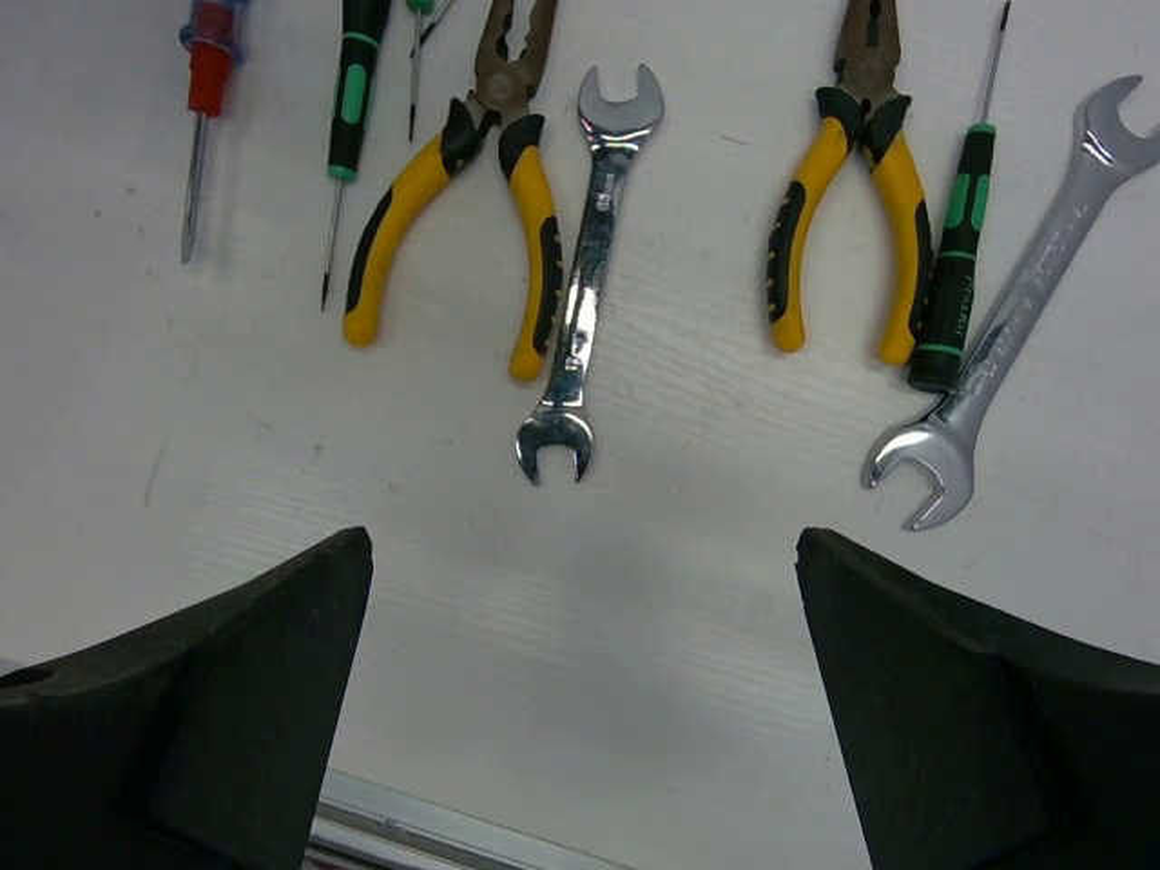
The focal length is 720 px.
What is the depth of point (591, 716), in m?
0.264
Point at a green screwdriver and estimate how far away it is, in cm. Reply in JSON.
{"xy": [945, 321], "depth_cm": 24.7}
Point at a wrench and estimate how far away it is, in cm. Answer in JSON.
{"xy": [618, 127], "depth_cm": 26.2}
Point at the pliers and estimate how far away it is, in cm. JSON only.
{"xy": [504, 82], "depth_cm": 25.6}
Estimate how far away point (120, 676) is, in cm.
7.7
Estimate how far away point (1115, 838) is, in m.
0.062
